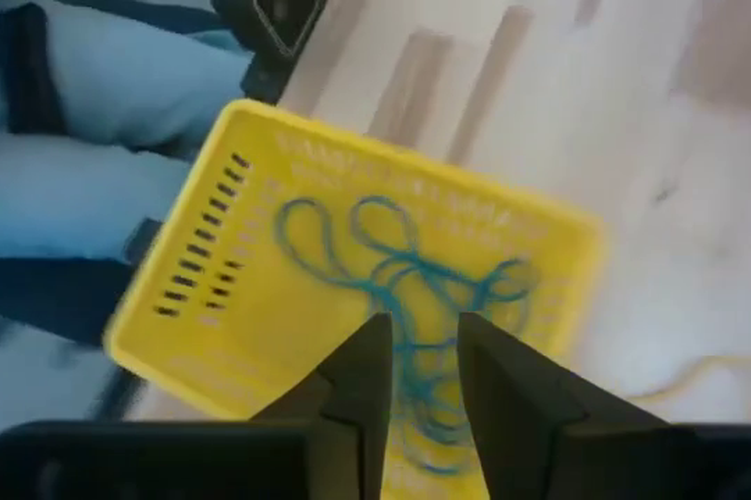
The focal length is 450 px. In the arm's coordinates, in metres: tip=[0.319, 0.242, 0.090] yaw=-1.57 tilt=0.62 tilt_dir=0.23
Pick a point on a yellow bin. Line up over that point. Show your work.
Yellow bin: pixel (214, 264)
Going straight down, the gripper lands at: (441, 346)
Offset right in the image ≈ -0.097 m
Offset up in the image ≈ 0.034 m
Image right, in the arm's axes = (cos(yaw), sin(yaw)) = (cos(-1.57), sin(-1.57)) = (0.001, -1.000)
Image up, in the arm's axes = (-sin(yaw), cos(yaw)) = (1.000, 0.001)
Move = offset right × image right + offset up × image up = -0.097 × (0.001, -1.000) + 0.034 × (1.000, 0.001) = (0.034, 0.097) m
Goal = tip + move = (0.319, 0.242) + (0.034, 0.097) = (0.353, 0.339) m
Distance to move = √(0.034² + 0.097²) = 0.103 m
Lined up before the move (within 0.02 m)? 0.103 ≥ 0.02, so no
